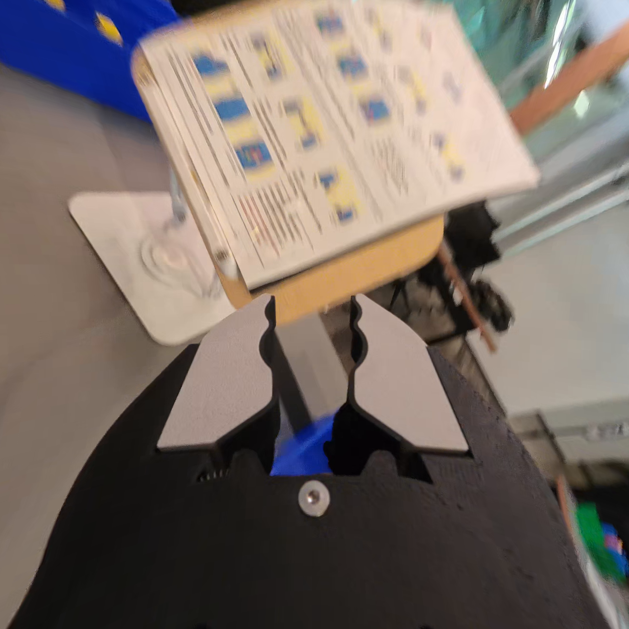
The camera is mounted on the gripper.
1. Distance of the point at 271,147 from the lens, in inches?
The point at 271,147 sits about 10.7 in away.
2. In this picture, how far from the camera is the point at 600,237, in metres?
Around 3.100 m.
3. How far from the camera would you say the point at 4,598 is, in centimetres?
The depth is 19.2 cm.
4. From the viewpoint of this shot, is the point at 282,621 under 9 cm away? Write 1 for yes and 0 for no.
1
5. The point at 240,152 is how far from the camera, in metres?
0.268 m from the camera.
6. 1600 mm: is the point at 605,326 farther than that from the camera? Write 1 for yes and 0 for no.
1
